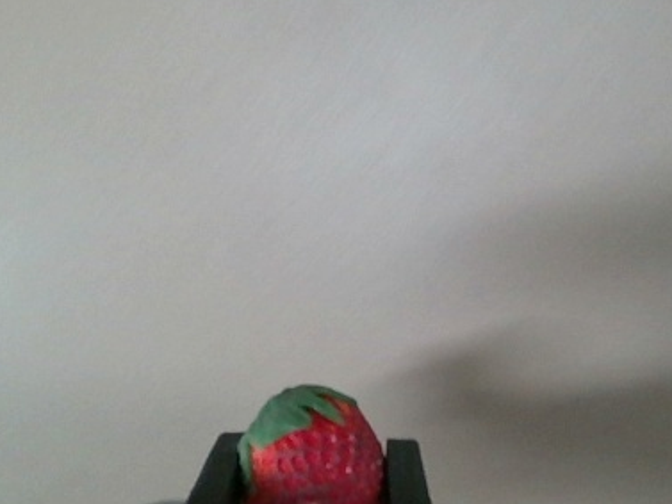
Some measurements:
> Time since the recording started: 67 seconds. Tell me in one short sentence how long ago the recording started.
The recording started 67 seconds ago.
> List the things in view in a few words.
Strawberry, two black gripper fingers, pale surface
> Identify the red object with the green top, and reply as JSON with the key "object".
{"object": "strawberry"}
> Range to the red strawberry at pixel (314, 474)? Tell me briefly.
Depth: 14.1 cm.
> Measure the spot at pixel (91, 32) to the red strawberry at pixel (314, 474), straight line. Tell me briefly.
My estimate is 18.9 cm.
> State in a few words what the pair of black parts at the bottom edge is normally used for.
Gripping and holding objects
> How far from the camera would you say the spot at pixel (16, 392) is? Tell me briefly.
I'd say 28.8 cm.
